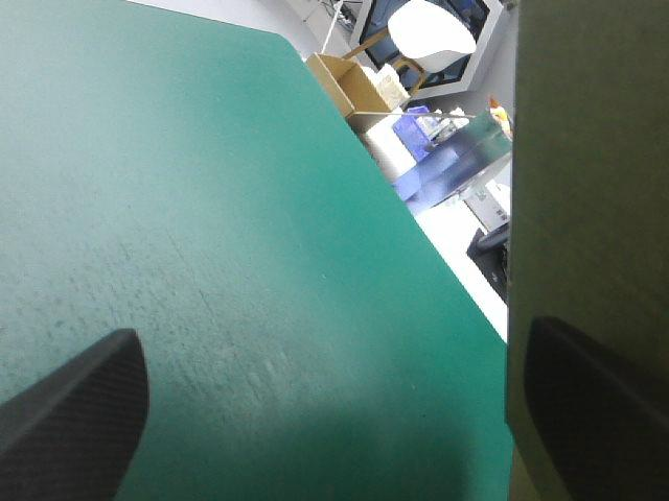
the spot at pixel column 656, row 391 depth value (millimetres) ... 84
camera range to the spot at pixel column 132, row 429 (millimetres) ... 111
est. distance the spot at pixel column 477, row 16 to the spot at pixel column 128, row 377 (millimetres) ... 1102
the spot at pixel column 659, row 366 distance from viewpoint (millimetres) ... 95
